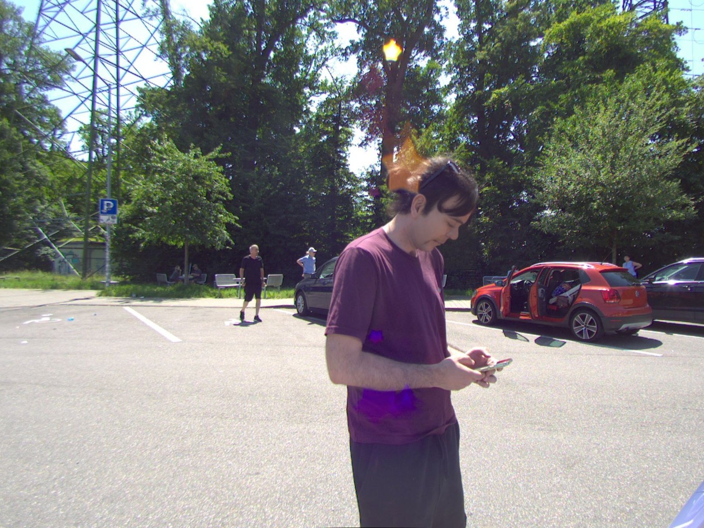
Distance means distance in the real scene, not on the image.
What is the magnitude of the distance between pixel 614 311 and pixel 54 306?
604 inches

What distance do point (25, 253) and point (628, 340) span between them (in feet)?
190

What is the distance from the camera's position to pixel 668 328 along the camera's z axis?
9560mm

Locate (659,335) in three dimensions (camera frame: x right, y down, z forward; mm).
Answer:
(6125, 1377, 8426)

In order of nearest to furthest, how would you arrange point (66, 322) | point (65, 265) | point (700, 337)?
point (700, 337) → point (66, 322) → point (65, 265)

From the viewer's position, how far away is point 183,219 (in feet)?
59.9

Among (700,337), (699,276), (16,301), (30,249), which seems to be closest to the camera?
(700,337)

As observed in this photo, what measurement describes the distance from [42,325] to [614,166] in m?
19.2

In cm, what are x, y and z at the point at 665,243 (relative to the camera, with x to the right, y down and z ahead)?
(1461, -89, 1966)

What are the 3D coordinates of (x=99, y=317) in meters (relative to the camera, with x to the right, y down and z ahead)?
(-6.31, 1.29, 11.28)

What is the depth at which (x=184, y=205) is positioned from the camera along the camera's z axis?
59.5 ft

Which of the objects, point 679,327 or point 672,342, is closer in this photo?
point 672,342

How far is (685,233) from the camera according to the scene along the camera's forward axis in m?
19.0

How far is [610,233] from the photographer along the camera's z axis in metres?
17.8

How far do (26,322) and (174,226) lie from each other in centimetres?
770

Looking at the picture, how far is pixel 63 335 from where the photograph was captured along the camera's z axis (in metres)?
8.54

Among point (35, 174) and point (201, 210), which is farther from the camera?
point (35, 174)

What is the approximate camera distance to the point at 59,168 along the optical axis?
5282 centimetres

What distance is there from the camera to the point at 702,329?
30.1 feet

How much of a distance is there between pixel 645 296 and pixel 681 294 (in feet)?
6.39

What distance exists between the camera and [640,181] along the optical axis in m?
15.6

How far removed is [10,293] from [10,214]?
1398cm

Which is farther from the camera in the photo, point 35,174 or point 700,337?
point 35,174
